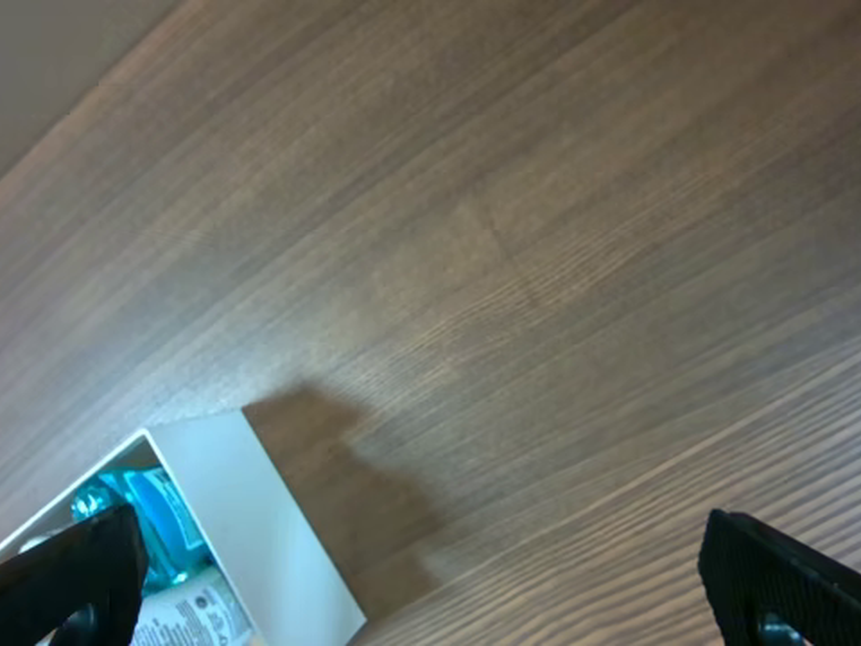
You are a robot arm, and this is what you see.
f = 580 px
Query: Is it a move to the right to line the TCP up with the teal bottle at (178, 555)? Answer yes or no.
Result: no
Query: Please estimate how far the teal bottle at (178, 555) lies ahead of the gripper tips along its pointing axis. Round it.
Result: Around 18 cm forward.
